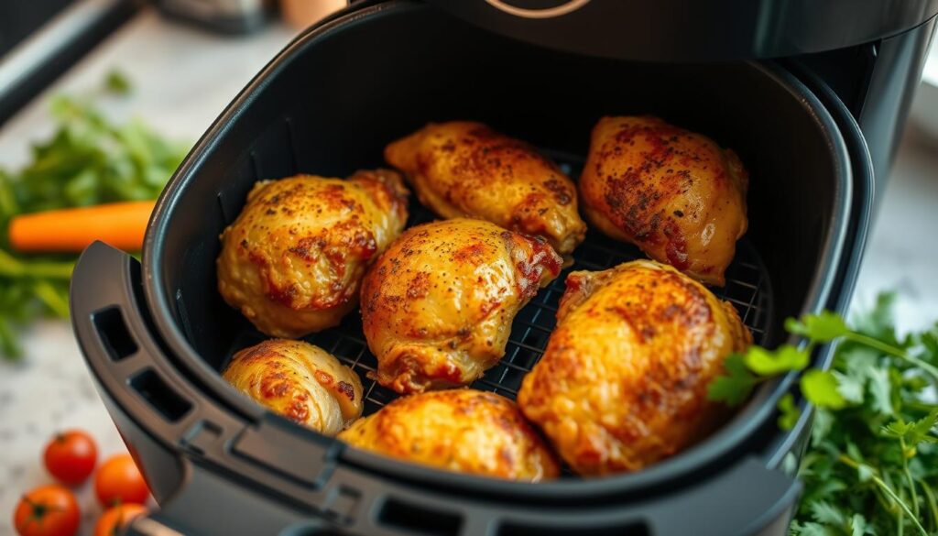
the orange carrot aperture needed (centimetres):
2.2
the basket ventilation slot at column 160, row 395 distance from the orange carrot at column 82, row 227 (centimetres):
37.4
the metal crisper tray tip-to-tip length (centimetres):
22.5
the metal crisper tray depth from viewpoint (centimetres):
63.1
